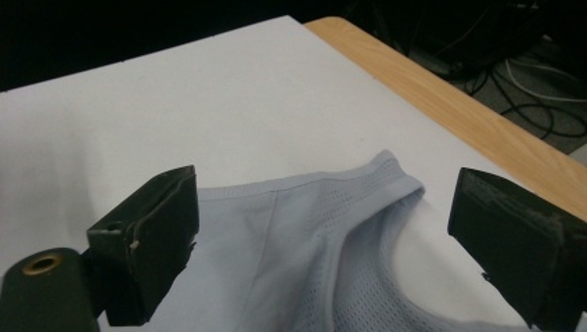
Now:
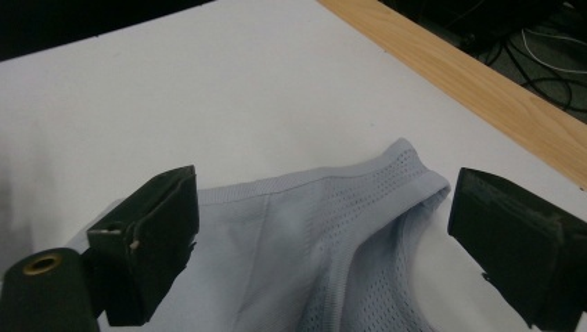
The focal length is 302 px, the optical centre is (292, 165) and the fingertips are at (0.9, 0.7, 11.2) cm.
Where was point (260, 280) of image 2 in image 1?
[270, 257]
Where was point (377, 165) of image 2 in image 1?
[365, 171]
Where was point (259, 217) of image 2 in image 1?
[269, 209]
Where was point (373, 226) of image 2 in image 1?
[360, 217]
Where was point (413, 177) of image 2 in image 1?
[394, 180]
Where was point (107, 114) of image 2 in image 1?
[134, 127]
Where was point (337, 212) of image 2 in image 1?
[331, 206]
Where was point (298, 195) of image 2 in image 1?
[300, 193]
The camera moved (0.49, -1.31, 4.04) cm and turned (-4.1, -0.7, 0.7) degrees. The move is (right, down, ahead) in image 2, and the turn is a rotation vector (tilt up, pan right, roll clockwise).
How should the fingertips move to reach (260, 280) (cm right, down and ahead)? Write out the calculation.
Same point in image 1: (270, 257)
Lens distortion: small
With the camera's turn undone = (270, 257) rotated by (4.1, 0.7, -0.7) degrees = (275, 234)
Disparity in y = 234 − 280 = -46 px
Pixels from centre = 234 − 165 = 69 px
Depth = (focal length × move down − pixels from centre × move ahead) ÷ disparity = (302 × (-1.31) − 69 × 4.04) ÷ (-46) = (-395.62 − 278.76) ÷ (-46) = -674.38 ÷ (-46) = 14.7 cm
Right of the camera = (x − centre x) × depth ÷ focal length = (260 − 292) × 14.7 ÷ 302 = -1.6 cm
Down from the camera = (y − centre y) × depth ÷ focal length = (280 − 165) × 14.7 ÷ 302 = 5.6 cm
From the fingertips = (right, down, depth) − fingertips = (-1.6, 5.6, 14.7) − (0.9, 0.7, 11.2) = (-2.5, 4.9, 3.5) cm
If I closed now, would that point be between the fingertips? no
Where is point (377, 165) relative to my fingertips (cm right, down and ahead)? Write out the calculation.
Same point in image 1: (365, 171)
Lens distortion: small
With the camera's turn undone = (365, 171) rotated by (4.1, 0.7, -0.7) degrees = (369, 148)
Disparity in y = 148 − 165 = -17 px
Pixels from centre = 148 − 165 = -17 px
Depth = (focal length × move down − pixels from centre × move ahead) ÷ disparity = (302 × (-1.31) − (-17) × 4.04) ÷ (-17) = (-395.62 − (-68.68)) ÷ (-17) = -326.94 ÷ (-17) = 19.2 cm
Right of the camera = (x − centre x) × depth ÷ focal length = (377 − 292) × 19.2 ÷ 302 = 5.4 cm
Down from the camera = (y − centre y) × depth ÷ focal length = (165 − 165) × 19.2 ÷ 302 = 0.0 cm
From the fingertips = (right, down, depth) − fingertips = (5.4, 0.0, 19.2) − (0.9, 0.7, 11.2) = (4.5, -0.7, 8.0) cm
If I closed now, would that point be between the fingertips? no
